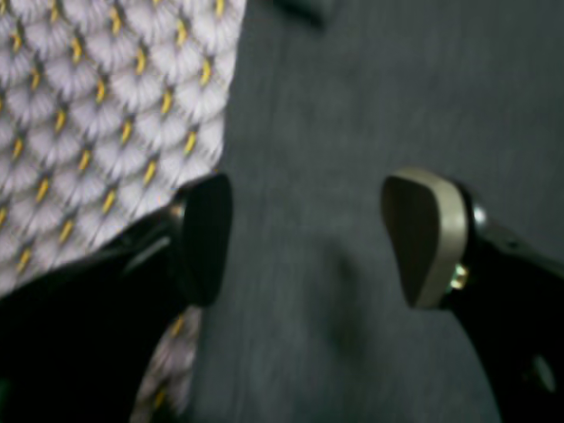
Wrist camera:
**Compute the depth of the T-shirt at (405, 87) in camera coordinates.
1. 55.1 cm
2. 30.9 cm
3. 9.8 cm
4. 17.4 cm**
4. 17.4 cm

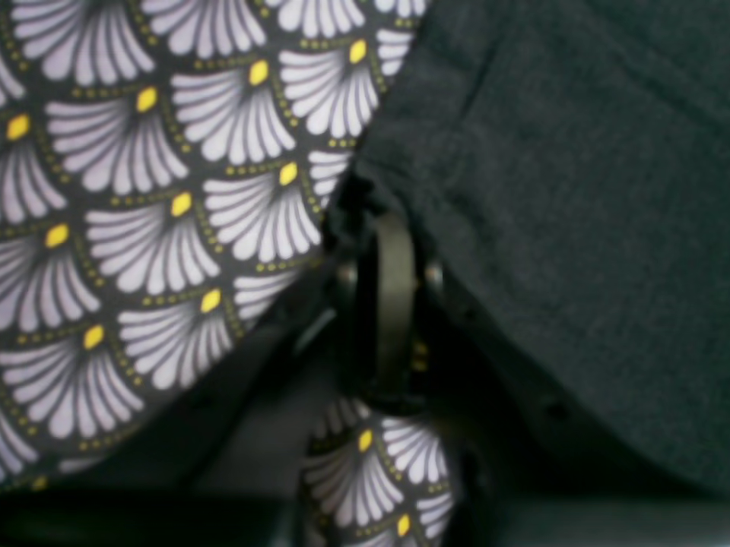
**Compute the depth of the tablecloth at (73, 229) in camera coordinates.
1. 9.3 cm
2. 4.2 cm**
1. 9.3 cm

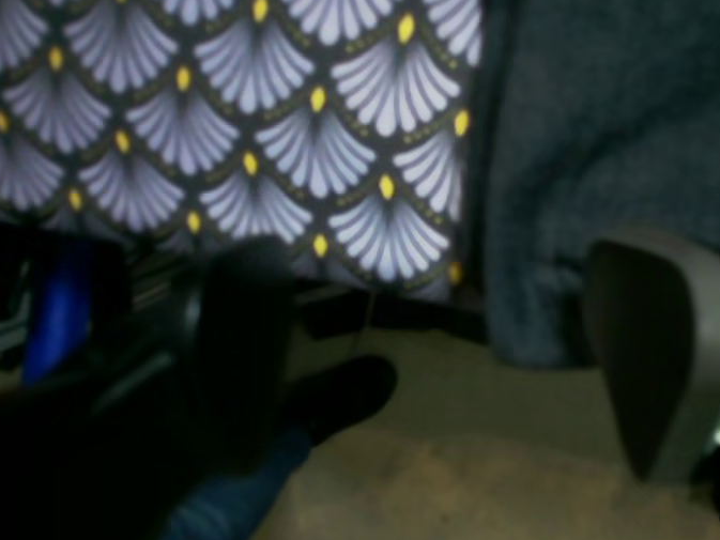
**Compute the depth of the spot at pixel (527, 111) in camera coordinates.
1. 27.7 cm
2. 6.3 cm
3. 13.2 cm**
3. 13.2 cm

